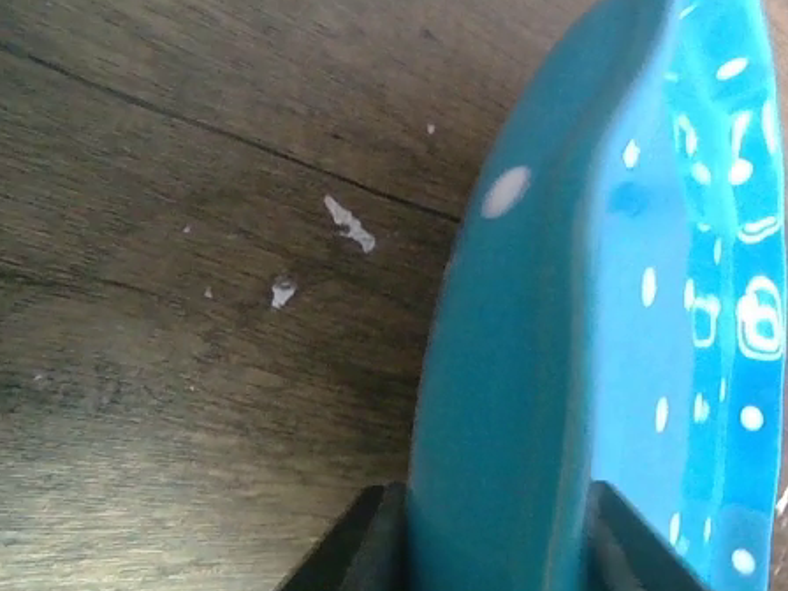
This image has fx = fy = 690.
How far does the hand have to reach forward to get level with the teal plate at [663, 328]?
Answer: Roughly 7.7 centimeters.
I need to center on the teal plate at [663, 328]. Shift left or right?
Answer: Hmm, right.
